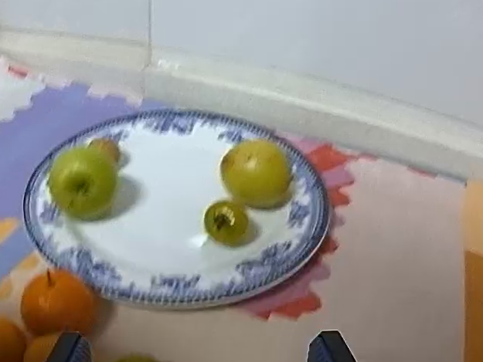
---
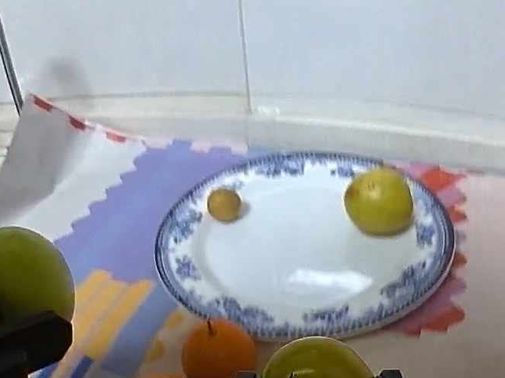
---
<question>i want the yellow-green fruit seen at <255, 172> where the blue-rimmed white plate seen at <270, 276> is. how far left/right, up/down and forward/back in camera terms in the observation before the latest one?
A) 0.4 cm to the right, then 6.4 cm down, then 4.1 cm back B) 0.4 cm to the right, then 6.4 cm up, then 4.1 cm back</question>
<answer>A</answer>
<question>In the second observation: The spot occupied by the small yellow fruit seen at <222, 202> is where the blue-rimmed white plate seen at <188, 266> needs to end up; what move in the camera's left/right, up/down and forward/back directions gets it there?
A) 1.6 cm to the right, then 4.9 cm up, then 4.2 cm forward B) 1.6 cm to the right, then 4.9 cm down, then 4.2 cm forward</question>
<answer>A</answer>
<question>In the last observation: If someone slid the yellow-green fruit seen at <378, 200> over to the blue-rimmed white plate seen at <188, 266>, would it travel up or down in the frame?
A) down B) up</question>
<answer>A</answer>
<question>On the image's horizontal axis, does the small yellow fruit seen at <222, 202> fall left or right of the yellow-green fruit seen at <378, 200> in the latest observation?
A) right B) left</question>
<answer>B</answer>
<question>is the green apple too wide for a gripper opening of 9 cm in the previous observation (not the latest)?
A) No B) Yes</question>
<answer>A</answer>
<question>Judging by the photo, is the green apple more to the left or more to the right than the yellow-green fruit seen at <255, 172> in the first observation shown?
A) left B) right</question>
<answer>A</answer>
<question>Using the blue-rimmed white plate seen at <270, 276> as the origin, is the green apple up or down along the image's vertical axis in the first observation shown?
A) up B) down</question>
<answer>A</answer>
